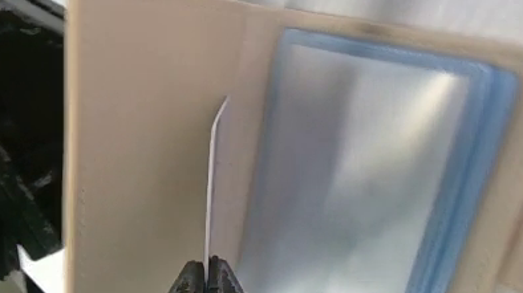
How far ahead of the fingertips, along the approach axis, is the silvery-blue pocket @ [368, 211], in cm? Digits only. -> 2.2
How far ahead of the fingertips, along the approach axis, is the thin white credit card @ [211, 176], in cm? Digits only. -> 3.1
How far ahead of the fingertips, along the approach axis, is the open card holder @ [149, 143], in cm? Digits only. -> 2.1
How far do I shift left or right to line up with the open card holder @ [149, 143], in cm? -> left: 1.6
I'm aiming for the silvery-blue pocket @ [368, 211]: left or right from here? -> right
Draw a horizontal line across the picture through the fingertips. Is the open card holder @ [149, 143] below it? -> no
